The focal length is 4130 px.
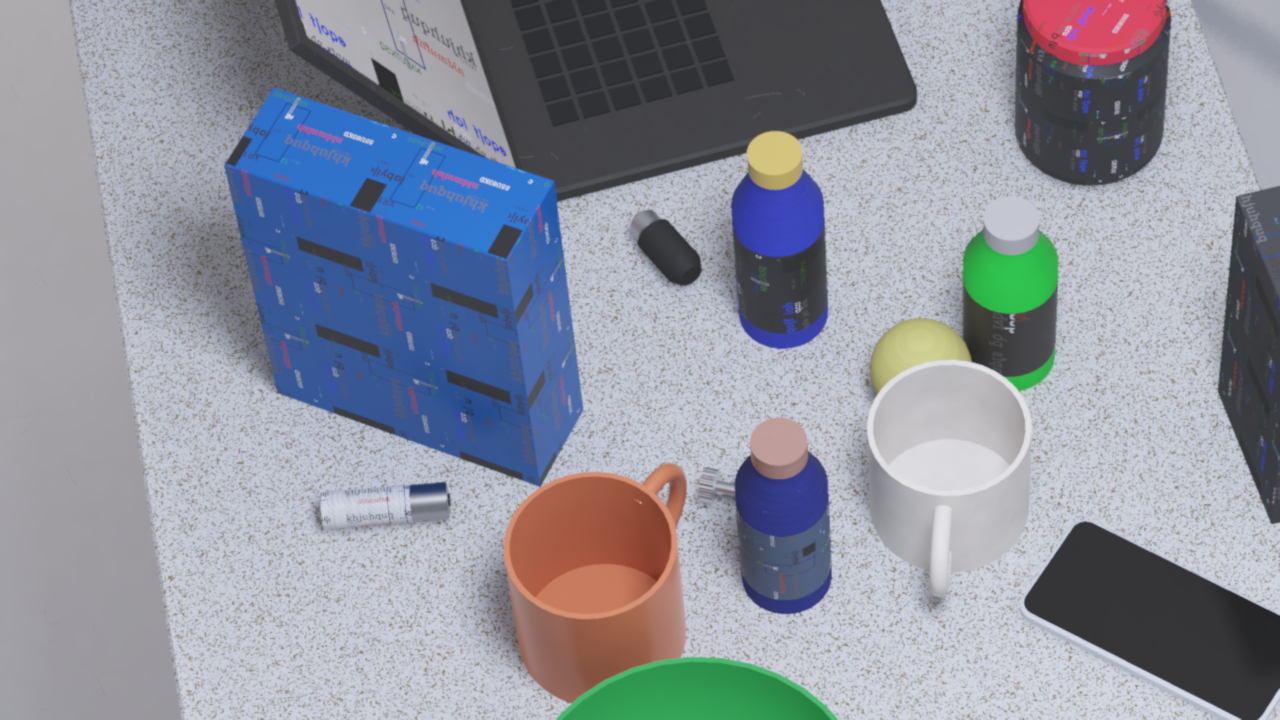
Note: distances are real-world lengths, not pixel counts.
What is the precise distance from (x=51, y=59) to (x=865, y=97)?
3.747 ft

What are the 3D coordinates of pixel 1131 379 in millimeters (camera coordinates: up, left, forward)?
(-11, -275, 2313)

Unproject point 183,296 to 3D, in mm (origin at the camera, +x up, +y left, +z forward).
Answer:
(37, 264, 2386)

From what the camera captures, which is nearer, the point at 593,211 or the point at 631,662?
the point at 631,662

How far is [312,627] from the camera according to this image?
2252 millimetres

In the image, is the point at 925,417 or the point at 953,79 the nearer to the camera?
the point at 925,417

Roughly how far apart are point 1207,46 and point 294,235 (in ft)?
1.937

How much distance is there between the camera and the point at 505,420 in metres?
2.252

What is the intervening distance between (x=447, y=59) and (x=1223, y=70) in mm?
1070

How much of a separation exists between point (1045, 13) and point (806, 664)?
0.393 metres

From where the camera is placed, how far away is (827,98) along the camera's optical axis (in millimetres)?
2426

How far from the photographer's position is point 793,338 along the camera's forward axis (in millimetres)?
2332

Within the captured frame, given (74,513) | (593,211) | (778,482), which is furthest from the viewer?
(74,513)

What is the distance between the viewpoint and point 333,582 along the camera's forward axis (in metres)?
2.268

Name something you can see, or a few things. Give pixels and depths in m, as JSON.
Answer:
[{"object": "bottle", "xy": [1011, 294], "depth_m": 2.239}, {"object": "mug", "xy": [949, 467], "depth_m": 2.282}]

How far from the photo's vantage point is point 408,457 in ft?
7.587

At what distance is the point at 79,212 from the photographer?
3290 millimetres

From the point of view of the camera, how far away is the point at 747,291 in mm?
2308
